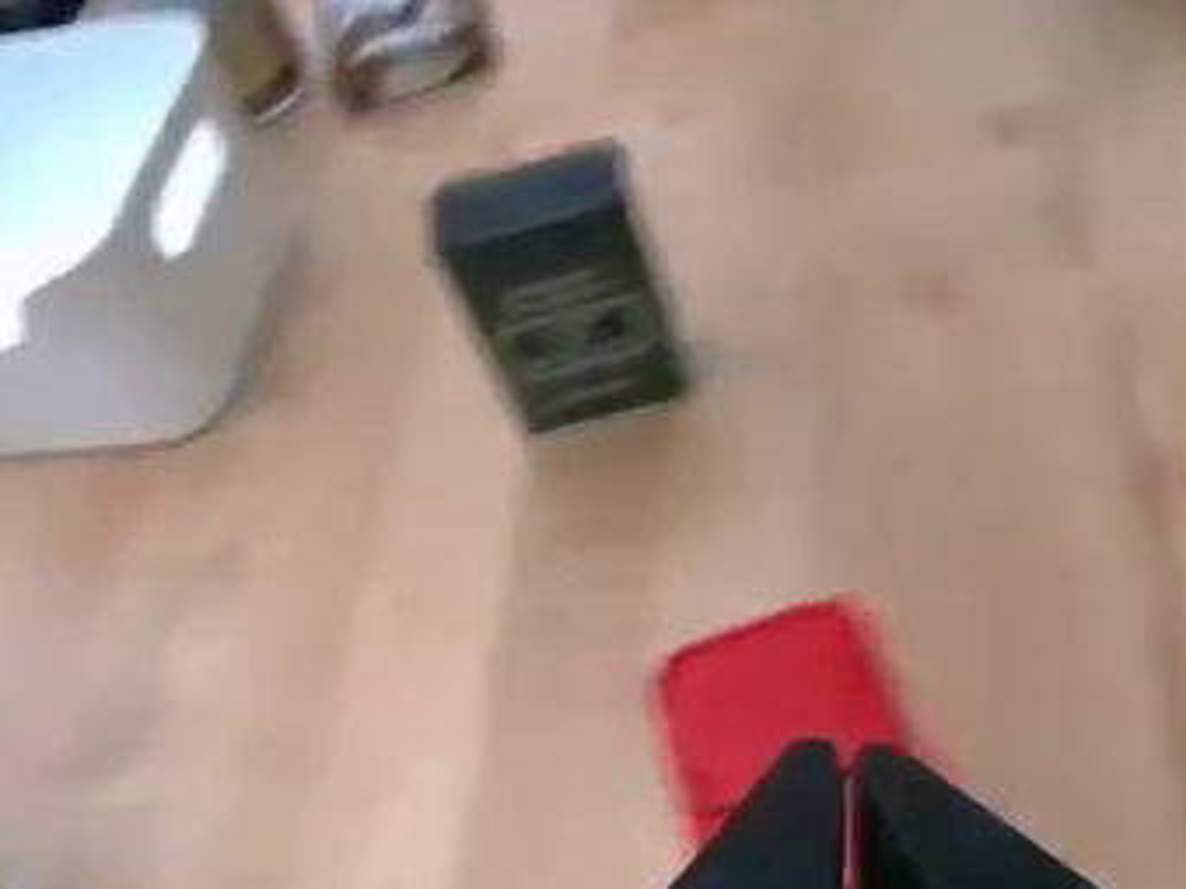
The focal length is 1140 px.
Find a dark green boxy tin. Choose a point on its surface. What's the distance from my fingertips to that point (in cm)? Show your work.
Where the fingertips would meet: pixel (838, 811), depth ≈ 11.0 cm
Dark green boxy tin: pixel (554, 292), depth ≈ 32.7 cm
Ahead = object depth - fingertip depth = 32.7 - 11.0 = 21.7 cm
Right of the fingertips ≈ -6.2 cm
Down from the fingertips ≈ -11.2 cm
Straight-line distance = √(ahead² + right² + down²) = √(21.7² + (-6.2)² + (-11.2)²) = 25.2 cm
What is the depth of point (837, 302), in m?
0.384
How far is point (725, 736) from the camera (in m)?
0.217
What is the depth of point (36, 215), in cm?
47.1
